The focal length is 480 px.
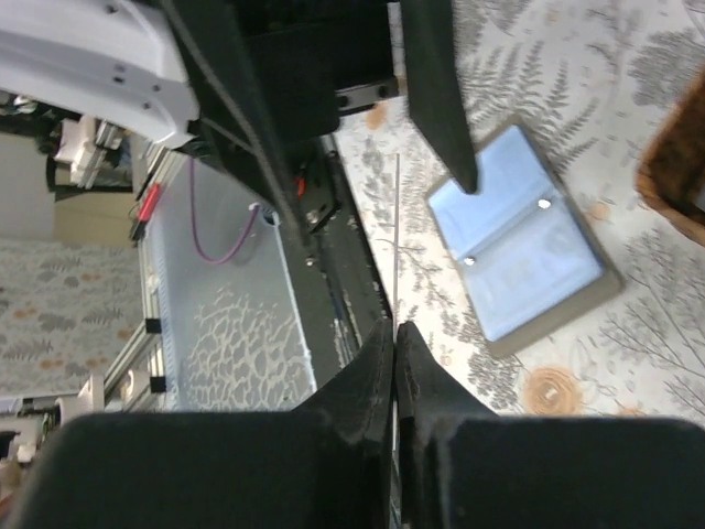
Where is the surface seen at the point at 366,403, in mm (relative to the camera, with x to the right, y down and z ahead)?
(2, 24, 81)

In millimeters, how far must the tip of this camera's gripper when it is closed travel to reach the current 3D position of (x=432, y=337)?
252

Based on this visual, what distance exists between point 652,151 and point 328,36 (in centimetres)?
15.5

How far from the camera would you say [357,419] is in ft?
0.240

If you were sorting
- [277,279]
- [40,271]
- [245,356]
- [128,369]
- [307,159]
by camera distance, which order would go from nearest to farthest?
[307,159]
[277,279]
[245,356]
[128,369]
[40,271]

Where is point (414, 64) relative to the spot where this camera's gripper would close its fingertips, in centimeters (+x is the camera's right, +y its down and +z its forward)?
(1.2, -10.2, 4.6)

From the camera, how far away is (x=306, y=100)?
0.718 feet

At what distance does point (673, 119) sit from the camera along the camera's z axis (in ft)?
0.662

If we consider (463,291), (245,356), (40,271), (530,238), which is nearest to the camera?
(530,238)

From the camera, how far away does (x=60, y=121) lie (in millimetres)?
1361

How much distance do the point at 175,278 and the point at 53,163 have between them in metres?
1.106

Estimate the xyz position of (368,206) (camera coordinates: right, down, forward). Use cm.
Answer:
(1.7, -5.7, 47.4)

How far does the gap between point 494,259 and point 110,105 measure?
0.333 metres

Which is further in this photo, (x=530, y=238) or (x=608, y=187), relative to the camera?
(x=530, y=238)

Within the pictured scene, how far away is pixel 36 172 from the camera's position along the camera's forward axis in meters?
2.179

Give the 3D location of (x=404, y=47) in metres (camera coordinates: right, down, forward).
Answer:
(0.022, -0.091, 0.200)

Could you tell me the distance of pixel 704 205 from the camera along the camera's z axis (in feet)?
0.816

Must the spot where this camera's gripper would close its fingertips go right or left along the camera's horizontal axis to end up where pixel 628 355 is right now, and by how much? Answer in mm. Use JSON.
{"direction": "right", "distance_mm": 152}

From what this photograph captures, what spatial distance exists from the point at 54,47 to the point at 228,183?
1.183 feet

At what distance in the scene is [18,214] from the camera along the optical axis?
219.8 cm

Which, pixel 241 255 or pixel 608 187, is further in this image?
pixel 241 255

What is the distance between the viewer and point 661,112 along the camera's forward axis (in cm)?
27.3

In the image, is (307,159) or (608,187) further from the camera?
(307,159)

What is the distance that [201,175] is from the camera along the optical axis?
0.802 meters

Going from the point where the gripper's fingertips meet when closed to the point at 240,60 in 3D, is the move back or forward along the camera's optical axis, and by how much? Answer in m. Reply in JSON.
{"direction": "forward", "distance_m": 0.019}

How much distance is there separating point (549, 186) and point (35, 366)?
215.7cm

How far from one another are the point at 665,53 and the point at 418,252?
0.229 metres
